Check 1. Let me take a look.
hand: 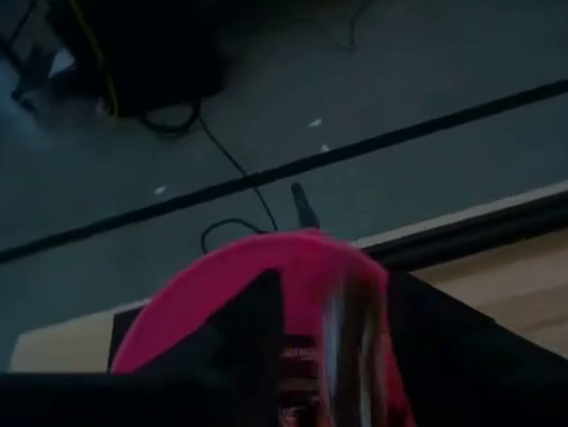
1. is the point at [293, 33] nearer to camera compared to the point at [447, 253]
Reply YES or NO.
NO
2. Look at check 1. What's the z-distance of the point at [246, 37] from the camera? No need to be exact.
Approximately 2.4 meters
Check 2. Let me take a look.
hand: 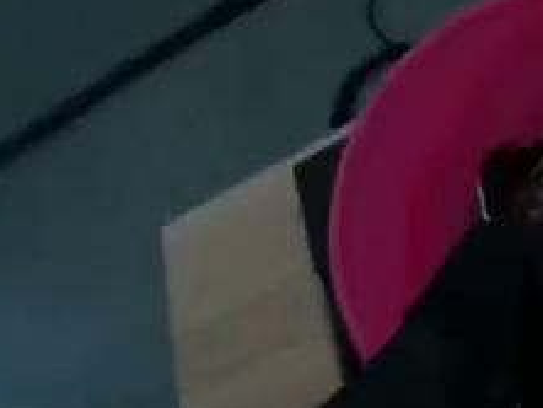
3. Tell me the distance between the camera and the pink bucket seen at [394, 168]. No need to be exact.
Approximately 0.3 meters
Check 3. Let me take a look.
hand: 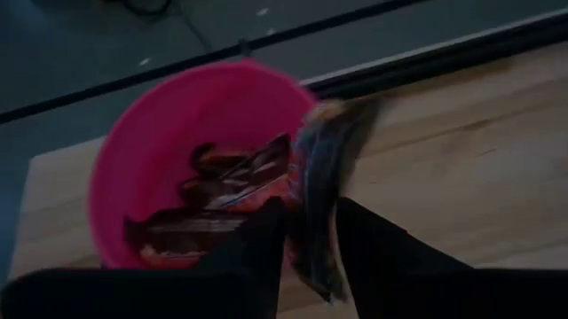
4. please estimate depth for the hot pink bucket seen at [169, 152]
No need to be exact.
Approximately 0.2 meters
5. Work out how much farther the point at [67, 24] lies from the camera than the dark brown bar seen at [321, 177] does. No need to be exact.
Approximately 1.7 meters
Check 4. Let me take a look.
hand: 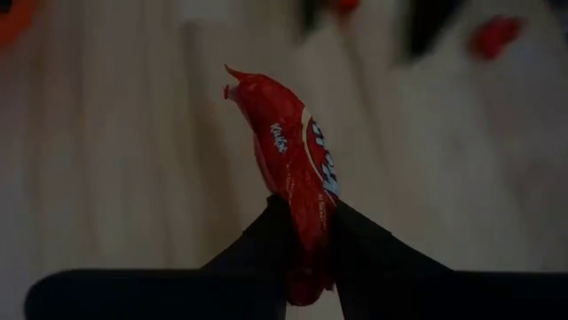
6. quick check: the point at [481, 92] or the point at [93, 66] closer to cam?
The point at [93, 66]
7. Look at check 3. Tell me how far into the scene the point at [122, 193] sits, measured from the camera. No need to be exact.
Approximately 0.2 meters
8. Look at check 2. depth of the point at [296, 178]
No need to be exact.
Approximately 0.4 meters
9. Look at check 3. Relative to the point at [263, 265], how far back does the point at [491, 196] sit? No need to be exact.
Approximately 0.2 meters
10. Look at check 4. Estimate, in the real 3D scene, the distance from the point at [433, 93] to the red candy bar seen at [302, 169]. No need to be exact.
Approximately 0.2 meters
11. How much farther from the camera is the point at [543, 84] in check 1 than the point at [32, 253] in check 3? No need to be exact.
1.2 meters
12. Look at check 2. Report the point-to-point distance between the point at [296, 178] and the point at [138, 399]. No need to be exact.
Approximately 1.3 meters
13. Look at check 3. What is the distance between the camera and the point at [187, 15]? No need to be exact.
Approximately 1.7 meters
